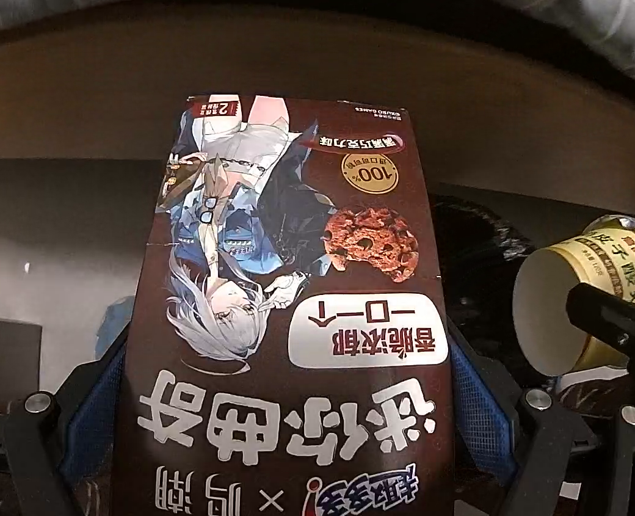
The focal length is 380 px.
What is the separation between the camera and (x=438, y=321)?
9.8 cm

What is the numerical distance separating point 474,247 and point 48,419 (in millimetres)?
329

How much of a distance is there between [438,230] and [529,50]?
19.6 cm

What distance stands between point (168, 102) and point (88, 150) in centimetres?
12.0

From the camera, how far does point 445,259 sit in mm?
348

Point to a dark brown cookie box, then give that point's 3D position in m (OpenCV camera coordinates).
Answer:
(290, 316), at (-0.007, 0.015, 0.094)

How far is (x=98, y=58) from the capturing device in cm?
15.8

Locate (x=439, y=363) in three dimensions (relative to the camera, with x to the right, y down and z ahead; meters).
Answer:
(0.032, 0.028, 0.092)

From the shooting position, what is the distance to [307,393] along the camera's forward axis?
0.283ft

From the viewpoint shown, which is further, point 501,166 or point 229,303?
point 501,166

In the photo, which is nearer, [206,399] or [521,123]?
[206,399]

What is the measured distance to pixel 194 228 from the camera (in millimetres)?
102

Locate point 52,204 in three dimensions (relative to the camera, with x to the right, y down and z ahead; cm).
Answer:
(-45.0, -8.4, 52.1)

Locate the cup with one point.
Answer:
(548, 312)

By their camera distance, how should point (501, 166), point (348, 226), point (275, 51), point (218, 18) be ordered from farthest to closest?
point (501, 166)
point (275, 51)
point (218, 18)
point (348, 226)

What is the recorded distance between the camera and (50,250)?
507mm

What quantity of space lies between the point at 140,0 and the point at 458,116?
189mm

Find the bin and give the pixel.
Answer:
(479,249)

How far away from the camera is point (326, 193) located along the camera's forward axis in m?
0.111

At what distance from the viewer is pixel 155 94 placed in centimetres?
19.6
